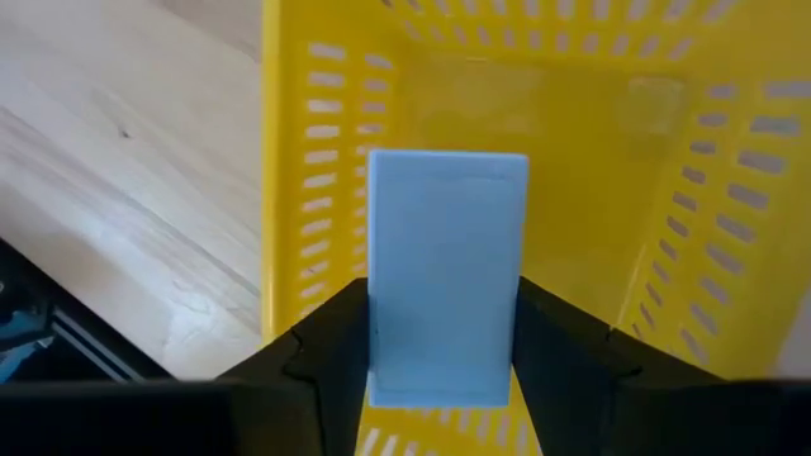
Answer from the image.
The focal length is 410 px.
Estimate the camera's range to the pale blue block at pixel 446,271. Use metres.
0.090 m
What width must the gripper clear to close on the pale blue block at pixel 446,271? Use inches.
1.3 in
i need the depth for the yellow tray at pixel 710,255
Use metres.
0.098 m
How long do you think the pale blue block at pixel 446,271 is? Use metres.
0.058 m
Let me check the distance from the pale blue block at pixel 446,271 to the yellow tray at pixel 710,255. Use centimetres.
6.4 cm
